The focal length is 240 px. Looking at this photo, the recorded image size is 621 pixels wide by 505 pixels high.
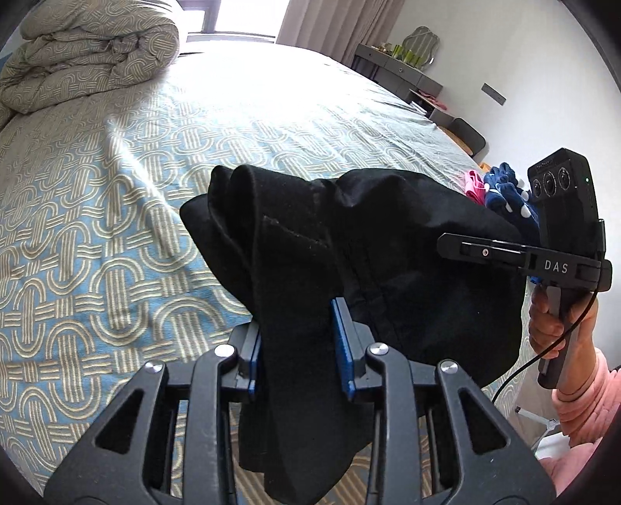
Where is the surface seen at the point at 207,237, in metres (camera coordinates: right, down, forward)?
(-0.058, -0.006, 0.143)

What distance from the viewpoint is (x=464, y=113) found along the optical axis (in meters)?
1.589

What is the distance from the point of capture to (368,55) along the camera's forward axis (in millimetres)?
1877

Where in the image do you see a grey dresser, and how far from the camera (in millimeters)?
(400, 70), 1670 millimeters

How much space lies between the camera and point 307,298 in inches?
4.64

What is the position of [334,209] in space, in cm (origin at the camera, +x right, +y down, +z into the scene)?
(2.4, -2.6, 16.0)

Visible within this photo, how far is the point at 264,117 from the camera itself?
0.382m

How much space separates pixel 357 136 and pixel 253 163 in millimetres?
242

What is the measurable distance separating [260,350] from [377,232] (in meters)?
0.112

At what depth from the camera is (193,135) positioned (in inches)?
11.99

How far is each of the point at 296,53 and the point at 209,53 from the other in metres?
0.528

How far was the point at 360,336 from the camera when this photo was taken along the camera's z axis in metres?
0.090

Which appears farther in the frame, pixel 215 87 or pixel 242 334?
pixel 215 87

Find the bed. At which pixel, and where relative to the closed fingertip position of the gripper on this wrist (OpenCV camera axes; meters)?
(117, 194), offset (-0.209, -0.094, 0.078)

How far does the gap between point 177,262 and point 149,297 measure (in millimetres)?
41

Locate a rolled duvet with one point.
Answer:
[89, 54]

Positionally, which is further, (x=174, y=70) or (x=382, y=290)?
(x=174, y=70)

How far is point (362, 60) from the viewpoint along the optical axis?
2065 millimetres

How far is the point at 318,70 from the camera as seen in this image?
2.485ft

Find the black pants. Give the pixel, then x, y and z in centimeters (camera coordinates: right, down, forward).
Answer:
[388,253], at (6.1, 0.4, 15.6)

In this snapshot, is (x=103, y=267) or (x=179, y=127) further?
(x=179, y=127)
